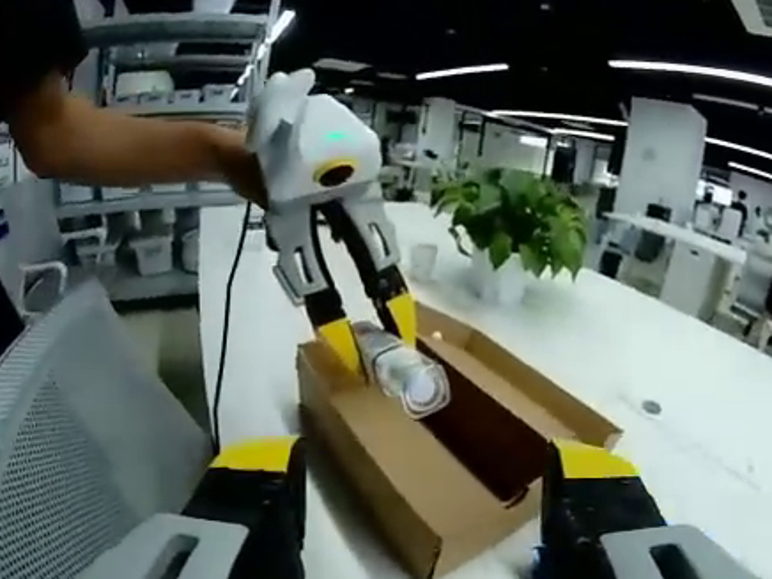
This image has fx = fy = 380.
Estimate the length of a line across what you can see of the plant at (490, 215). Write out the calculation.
Actual size ≈ 35.1 cm
Endpoints: (431, 205), (584, 233)
Size in pixels = sqrt((584 - 431)^2 + (233 - 205)^2) = 156 px
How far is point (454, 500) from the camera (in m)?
0.332
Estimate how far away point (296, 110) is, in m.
0.199
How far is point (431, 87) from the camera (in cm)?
601.7
